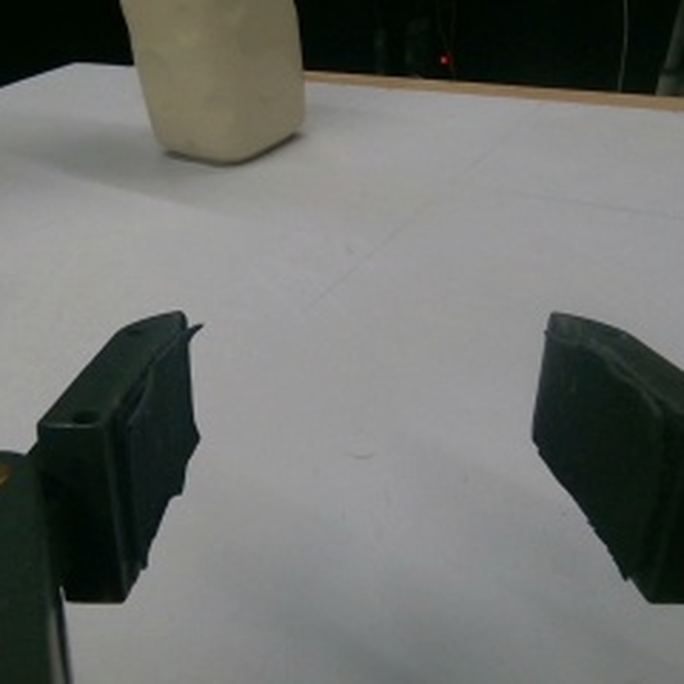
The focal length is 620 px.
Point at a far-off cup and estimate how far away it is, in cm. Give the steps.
Pixel: (215, 75)
Edge pixels: (141, 82), (303, 82)
Apparent span = 303 - 141 = 162 px
Real span ≈ 9.6 cm
Depth = focal length × real span / apparent span = 620 × 9.6 / 162 = 36.7 cm
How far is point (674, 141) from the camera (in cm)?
33.9
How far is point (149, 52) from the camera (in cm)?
34.9
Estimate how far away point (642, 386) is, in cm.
7.9
